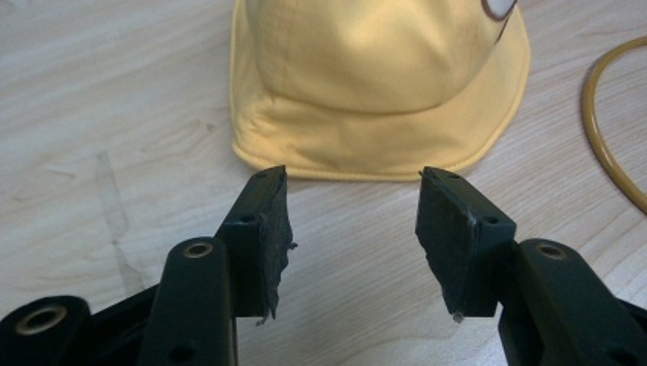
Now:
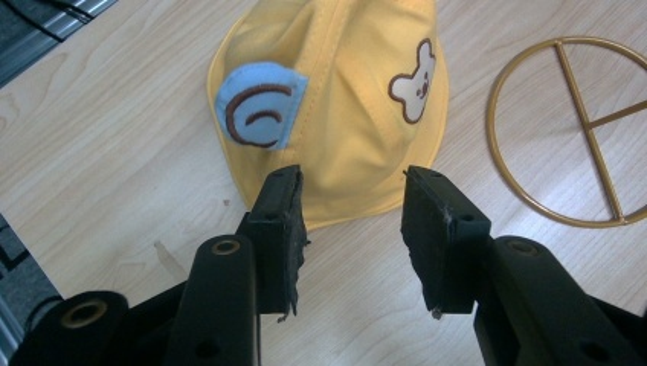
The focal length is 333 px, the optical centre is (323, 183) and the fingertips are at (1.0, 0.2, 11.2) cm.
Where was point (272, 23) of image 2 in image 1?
out of view
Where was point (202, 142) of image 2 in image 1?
[208, 61]
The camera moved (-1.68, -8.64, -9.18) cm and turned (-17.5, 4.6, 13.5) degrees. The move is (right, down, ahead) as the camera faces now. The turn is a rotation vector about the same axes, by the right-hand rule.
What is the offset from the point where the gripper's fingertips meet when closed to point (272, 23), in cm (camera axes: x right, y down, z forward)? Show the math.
Match in image 1: out of view, so can't triangulate
Depth ≈ 18.2 cm
Right of the camera = (x − centre x) × depth / focal length = (272 − 323) × 18.2 / 333 = -2.8 cm
Down from the camera = (y − centre y) × depth / focal length = (23 − 183) × 18.2 / 333 = -8.7 cm
From the fingertips = (right, down, depth) − fingertips = (-2.8, -8.7, 18.2) − (1.0, 0.2, 11.2) = (-3.8, -8.9, 7.0) cm
Would closing now pinch that exact spot? no
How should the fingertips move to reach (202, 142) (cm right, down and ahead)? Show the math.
Match in image 1: (208, 61)
Lens distortion: small
Without the rotation = (208, 61) rotated by (17.5, -4.6, -13.5) degrees = (109, -37)
Parallax in y = -37 − 142 = -179 px
Pixels from centre = -37 − 183 = -220 px
Depth = (focal length × move down − pixels from centre × move ahead) / parallax = (333 × (-8.64) − (-220) × (-9.18)) / (-179) = (-2877.12 − 2019.6) / (-179) = -4896.72 / (-179) = 27.4 cm
Right of the camera = (x − centre x) × depth / focal length = (202 − 323) × 27.4 / 333 = -10.0 cm
Down from the camera = (y − centre y) × depth / focal length = (142 − 183) × 27.4 / 333 = -3.4 cm
From the fingertips = (right, down, depth) − fingertips = (-10.0, -3.4, 27.4) − (1.0, 0.2, 11.2) = (-11.0, -3.6, 16.2) cm
Would closing now pinch that exact spot? no
